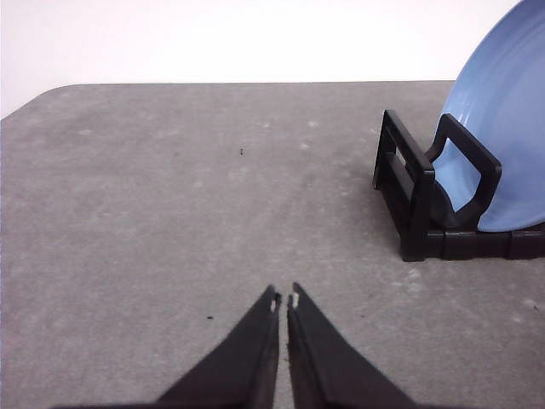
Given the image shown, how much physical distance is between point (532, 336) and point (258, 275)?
0.599ft

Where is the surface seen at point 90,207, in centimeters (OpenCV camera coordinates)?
(-18.0, 0.4, 36.4)

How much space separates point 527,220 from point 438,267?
0.223 feet

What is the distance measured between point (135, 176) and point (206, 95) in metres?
0.272

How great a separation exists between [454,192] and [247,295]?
0.201 m

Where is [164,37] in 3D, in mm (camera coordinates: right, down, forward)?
(-200, -279, 655)

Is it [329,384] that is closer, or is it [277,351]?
[329,384]

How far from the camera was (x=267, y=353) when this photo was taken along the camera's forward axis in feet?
0.281

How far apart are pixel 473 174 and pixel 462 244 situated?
0.233 ft

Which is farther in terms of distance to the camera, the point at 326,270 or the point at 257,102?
the point at 257,102

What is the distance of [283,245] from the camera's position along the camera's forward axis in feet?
1.041

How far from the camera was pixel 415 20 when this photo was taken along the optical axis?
65.1 cm

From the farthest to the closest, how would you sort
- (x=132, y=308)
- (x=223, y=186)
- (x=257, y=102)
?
(x=257, y=102) → (x=223, y=186) → (x=132, y=308)

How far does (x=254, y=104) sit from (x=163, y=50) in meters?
0.204

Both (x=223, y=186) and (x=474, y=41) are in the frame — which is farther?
(x=474, y=41)

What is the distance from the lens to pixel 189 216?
0.351 metres

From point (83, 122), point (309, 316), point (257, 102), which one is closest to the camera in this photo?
point (309, 316)

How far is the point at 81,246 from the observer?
0.316m

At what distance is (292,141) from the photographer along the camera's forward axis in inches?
19.11

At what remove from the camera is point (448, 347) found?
0.236 metres

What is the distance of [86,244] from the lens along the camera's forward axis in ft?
1.046

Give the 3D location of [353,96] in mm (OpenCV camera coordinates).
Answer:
(114, -174, 629)

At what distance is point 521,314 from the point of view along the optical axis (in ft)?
0.843
